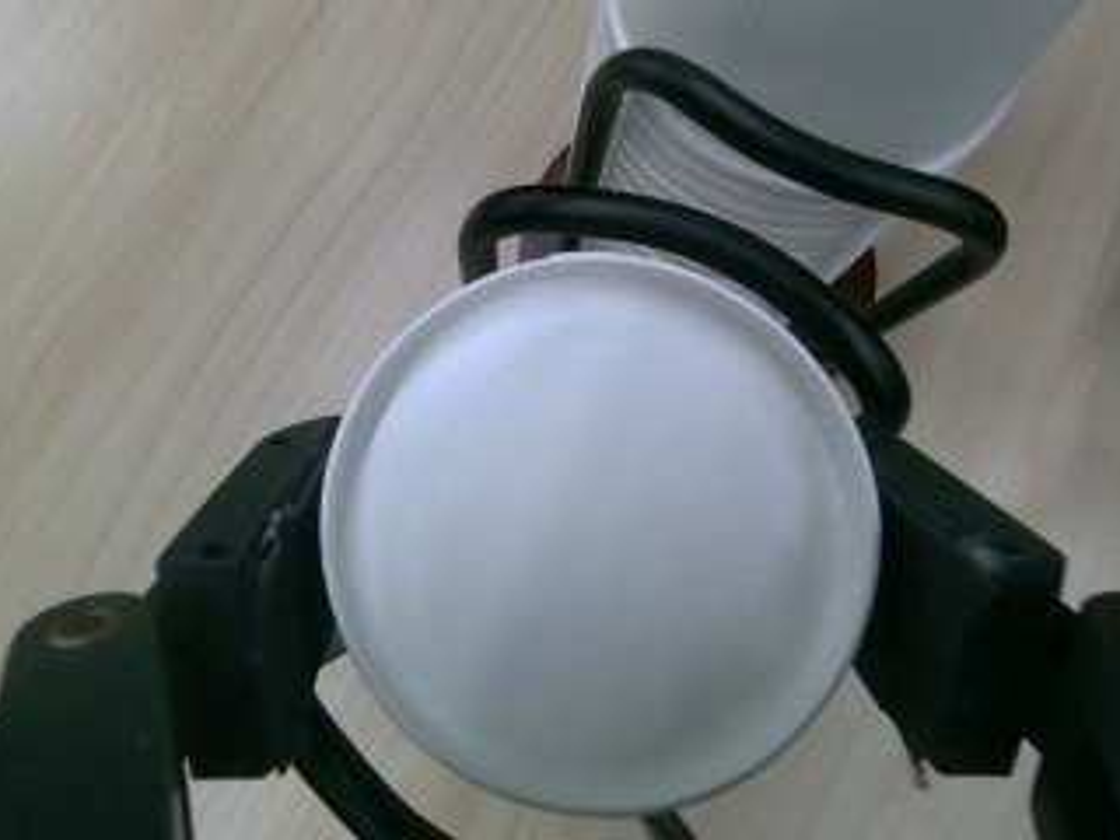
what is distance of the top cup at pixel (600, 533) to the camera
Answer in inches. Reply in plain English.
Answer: The estimated depth of the top cup at pixel (600, 533) from the camera is 2.9 inches.
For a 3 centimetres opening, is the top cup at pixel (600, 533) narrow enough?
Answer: No.
